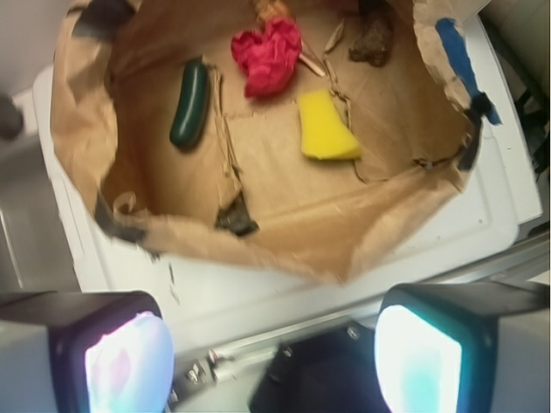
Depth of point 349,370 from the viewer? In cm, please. About 22.6 centimeters from the camera.
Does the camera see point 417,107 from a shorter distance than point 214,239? no
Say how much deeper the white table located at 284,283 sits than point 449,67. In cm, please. Looks like 11.2 centimeters.
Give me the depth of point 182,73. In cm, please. It's 25.2 centimeters away.
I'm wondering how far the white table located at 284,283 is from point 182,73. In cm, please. Around 21.1 centimeters, point to point.
